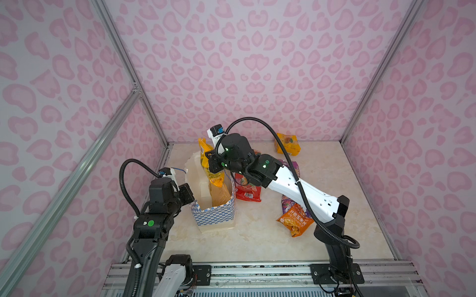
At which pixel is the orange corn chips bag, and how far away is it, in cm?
(295, 219), 85.1 cm
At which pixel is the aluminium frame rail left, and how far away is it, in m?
(101, 6), 0.684 m
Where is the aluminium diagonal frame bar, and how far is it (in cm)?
(62, 201), 53.2 cm
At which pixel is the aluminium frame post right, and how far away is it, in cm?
(416, 5), 70.0 cm
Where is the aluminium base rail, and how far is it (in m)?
(300, 279), 0.745 m
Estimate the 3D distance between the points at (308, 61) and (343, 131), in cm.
55.4
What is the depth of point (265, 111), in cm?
109.1
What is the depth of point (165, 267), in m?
0.624
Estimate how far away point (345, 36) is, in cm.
80.8
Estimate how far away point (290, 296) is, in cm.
70.7
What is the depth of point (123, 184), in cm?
47.0
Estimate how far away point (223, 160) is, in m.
0.573
